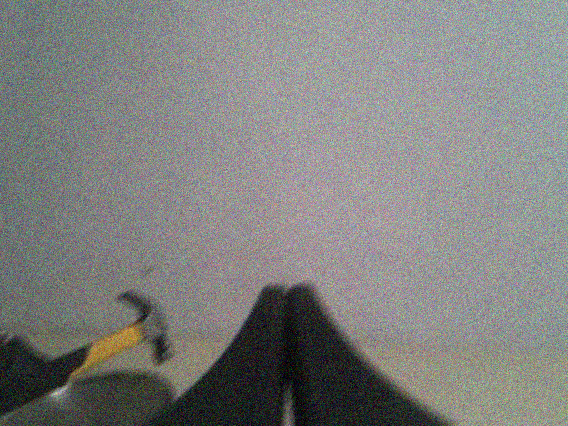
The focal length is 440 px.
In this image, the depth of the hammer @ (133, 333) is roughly 18.2 inches.
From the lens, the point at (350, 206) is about 25.6 inches away.
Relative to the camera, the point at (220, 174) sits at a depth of 26.8 inches.
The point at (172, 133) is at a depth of 26.8 inches.
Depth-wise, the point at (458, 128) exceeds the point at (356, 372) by 20.3 inches.
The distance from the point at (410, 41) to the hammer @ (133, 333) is 19.2 inches.
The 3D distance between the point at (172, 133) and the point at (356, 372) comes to 25.4 inches.
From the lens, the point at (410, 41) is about 22.8 inches away.
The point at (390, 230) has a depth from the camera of 25.5 inches.
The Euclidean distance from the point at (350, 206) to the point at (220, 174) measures 8.1 inches.
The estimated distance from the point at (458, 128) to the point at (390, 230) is 6.7 inches.
